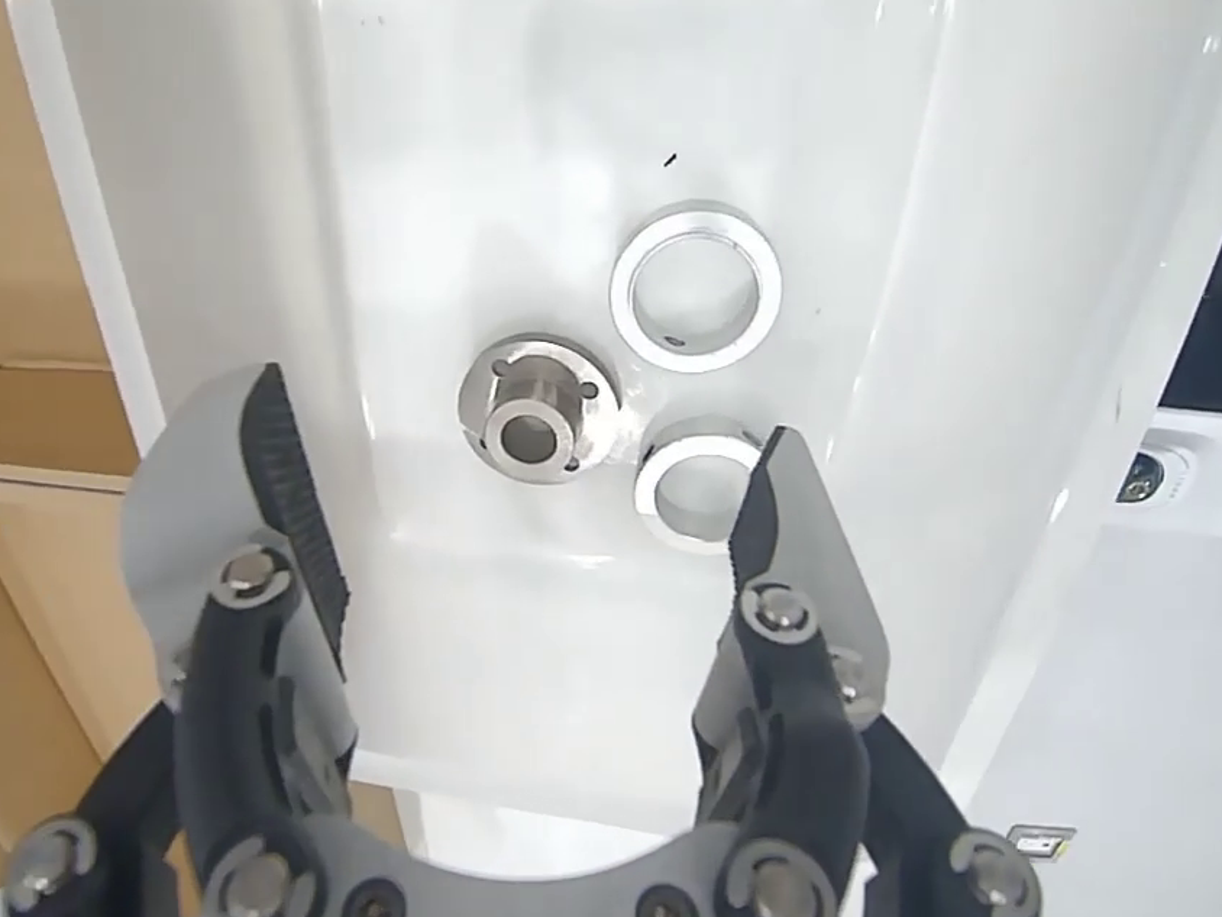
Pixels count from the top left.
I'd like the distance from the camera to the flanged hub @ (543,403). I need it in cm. Maybe 21.8 cm.
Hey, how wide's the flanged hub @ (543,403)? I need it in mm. 56 mm wide.
